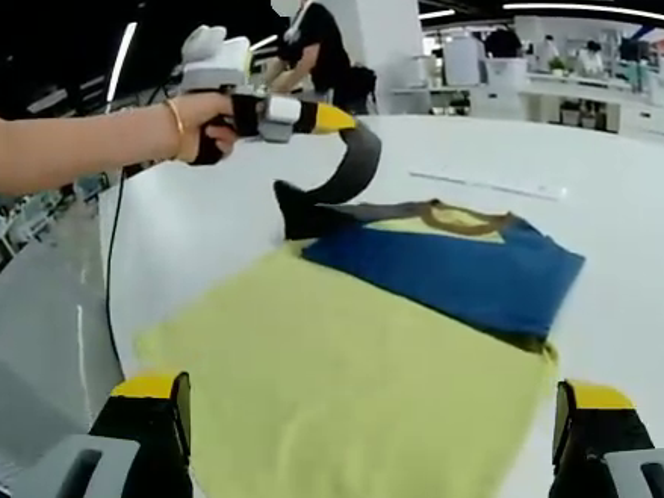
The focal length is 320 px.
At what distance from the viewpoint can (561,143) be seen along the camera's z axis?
63.0 centimetres

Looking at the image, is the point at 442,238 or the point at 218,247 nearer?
the point at 442,238

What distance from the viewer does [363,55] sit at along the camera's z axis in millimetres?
2441

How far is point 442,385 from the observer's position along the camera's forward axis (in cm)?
21.2

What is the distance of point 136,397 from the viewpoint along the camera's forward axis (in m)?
0.080

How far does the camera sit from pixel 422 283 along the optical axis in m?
0.312

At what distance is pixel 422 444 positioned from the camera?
176 mm

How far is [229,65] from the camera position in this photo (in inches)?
10.04

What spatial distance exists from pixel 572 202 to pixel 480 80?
2220mm

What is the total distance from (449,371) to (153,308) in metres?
0.362

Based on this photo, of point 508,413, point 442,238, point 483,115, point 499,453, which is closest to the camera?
point 499,453

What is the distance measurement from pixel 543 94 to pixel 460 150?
1.776 m

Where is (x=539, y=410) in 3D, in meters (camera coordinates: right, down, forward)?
(0.137, 0.115, 0.166)

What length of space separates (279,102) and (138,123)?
0.131m

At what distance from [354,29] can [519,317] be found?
9.576 ft

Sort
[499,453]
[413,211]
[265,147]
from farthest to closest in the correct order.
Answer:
[265,147], [413,211], [499,453]

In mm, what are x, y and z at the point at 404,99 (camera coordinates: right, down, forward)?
(668, -1425, 2758)

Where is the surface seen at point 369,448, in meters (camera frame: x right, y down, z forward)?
(0.021, 0.132, 0.182)

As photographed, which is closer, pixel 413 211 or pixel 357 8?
pixel 413 211

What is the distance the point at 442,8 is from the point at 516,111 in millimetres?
4211

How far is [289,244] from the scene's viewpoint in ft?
1.458

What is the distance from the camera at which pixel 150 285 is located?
43.1cm
